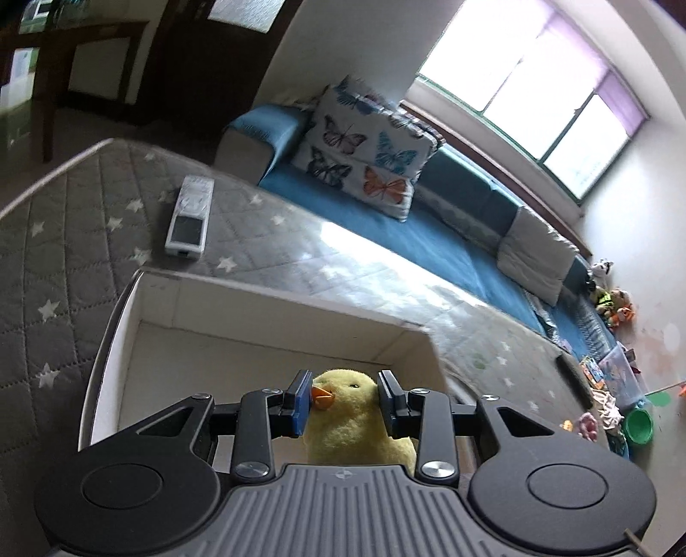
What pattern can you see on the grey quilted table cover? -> It has a pattern of small white stars.
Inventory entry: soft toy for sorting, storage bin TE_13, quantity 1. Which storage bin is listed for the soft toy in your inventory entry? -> The soft toy is listed under storage bin TE_13.
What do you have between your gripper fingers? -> I have a yellow plush chick between my gripper fingers.
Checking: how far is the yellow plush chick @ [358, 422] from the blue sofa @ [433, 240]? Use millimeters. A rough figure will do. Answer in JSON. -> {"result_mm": 1524}
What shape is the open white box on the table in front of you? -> The open white box is rectangular.
